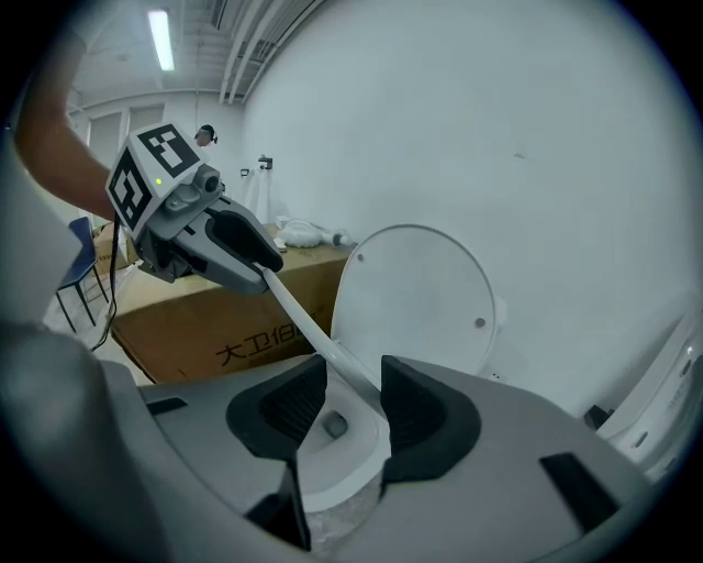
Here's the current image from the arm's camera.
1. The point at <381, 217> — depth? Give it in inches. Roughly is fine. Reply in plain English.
The distance between the lens and the point at <381, 217> is 23 in.
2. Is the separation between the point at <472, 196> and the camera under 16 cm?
No
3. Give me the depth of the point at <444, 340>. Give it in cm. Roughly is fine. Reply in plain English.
From the viewpoint of this photo, the point at <444, 340> is 27 cm away.
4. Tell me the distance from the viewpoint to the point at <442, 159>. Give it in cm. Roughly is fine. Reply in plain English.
The distance from the camera to the point at <442, 159> is 38 cm.
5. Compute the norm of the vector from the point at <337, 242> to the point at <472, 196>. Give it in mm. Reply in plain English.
In the real scene, the point at <337, 242> and the point at <472, 196> are separated by 469 mm, point to point.
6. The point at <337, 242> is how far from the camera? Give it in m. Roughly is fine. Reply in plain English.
The point at <337, 242> lies at roughly 0.63 m from the camera.
